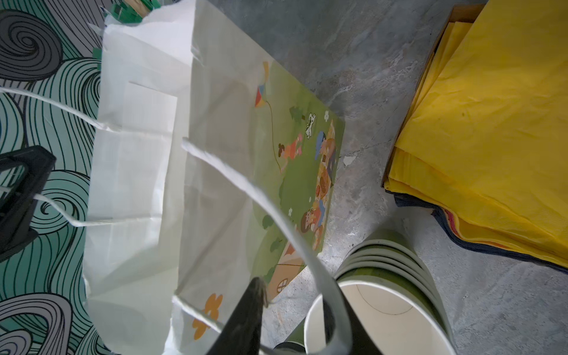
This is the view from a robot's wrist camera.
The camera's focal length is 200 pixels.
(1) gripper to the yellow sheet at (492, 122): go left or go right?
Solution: right
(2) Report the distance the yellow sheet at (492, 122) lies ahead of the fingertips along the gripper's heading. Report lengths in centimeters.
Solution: 15.5
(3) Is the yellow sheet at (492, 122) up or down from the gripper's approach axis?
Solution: up
